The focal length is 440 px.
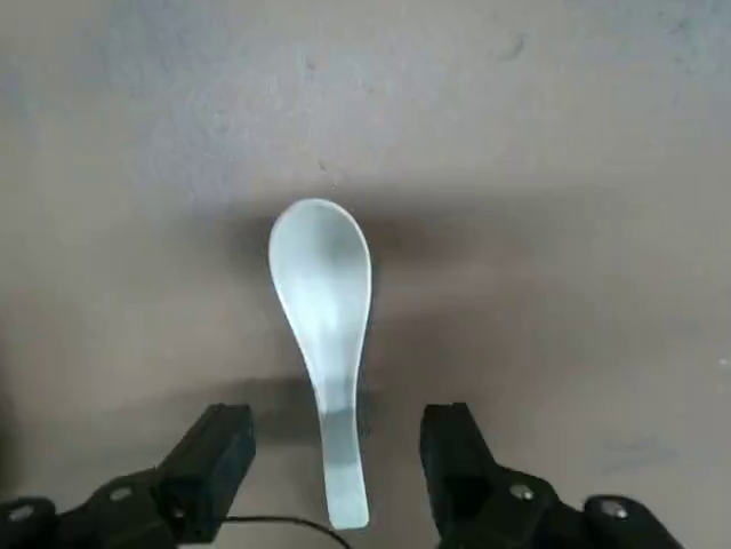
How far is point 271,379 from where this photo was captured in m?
0.179

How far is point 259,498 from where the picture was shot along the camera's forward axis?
0.192 m

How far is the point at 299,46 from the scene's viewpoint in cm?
15.2

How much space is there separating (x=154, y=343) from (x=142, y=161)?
7.0cm

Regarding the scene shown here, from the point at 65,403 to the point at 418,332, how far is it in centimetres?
14.7

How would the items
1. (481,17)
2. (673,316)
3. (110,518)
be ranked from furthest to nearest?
1. (673,316)
2. (481,17)
3. (110,518)

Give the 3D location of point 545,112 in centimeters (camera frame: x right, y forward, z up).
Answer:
(6.4, 15.9, 6.0)

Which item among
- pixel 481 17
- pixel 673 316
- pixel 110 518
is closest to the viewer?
pixel 110 518

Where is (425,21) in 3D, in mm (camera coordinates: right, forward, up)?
(19, 151, 89)

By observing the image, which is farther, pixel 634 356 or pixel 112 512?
pixel 634 356

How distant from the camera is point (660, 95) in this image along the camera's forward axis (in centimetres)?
15.9

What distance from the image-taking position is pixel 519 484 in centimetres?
9.7

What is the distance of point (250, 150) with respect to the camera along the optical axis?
15.9 centimetres

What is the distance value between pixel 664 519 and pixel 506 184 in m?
0.170

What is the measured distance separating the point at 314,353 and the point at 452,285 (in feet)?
0.194

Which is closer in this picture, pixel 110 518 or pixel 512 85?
pixel 110 518

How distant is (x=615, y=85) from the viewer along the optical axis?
15.7 centimetres

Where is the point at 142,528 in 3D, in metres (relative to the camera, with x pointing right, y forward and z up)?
(-0.044, 0.084, -0.048)

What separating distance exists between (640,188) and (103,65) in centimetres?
19.9

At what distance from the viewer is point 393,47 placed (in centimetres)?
15.3

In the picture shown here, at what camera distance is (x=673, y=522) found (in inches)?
7.85

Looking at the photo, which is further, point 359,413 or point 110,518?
point 359,413

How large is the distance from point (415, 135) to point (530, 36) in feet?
0.171
